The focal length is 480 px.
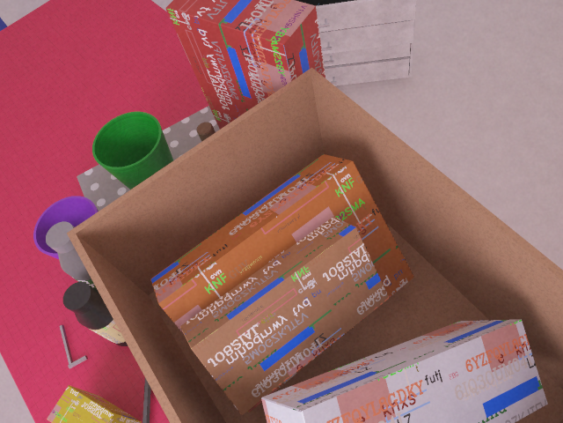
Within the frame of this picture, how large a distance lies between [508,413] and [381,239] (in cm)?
18.9

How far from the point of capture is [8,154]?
78.3 cm

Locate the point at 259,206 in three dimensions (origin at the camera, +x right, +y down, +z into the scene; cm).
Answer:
(-2.2, -0.5, 48.4)

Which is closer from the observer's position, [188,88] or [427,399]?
[427,399]

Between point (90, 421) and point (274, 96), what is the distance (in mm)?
375

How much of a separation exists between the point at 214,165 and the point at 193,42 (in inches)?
6.17

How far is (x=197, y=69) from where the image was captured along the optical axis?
0.606 metres

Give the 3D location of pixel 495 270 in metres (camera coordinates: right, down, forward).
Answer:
(0.195, 0.054, 0.435)

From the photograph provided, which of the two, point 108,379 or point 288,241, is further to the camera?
point 108,379

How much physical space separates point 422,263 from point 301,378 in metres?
0.191

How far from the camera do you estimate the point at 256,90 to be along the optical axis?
1.862ft

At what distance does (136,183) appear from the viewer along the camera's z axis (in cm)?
62.2

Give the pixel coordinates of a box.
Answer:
(286, 313)

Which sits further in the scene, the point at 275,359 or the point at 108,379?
the point at 108,379

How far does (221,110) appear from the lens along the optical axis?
661 millimetres

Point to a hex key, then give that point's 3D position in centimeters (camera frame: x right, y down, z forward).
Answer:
[68,350], at (-25.8, 16.7, 58.6)

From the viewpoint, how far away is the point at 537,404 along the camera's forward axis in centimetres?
38.1

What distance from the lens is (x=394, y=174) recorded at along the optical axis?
1.606ft

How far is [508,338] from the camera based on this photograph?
38.4 centimetres
